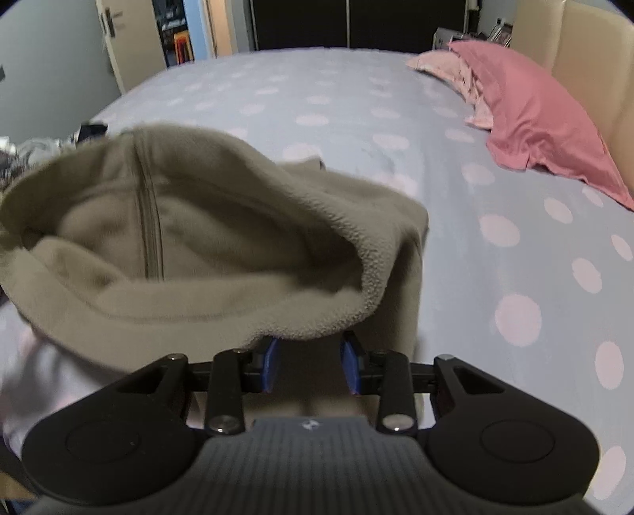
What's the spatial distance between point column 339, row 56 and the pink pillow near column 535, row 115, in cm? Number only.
93.3
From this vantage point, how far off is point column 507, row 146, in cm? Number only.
50.4
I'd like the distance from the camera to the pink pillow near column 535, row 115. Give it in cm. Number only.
45.2
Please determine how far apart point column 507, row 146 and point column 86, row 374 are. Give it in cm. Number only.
81.6
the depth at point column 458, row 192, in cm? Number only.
43.2
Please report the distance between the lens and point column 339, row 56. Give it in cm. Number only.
106.7
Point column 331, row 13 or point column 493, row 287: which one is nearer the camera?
point column 493, row 287
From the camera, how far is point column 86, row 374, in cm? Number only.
24.0
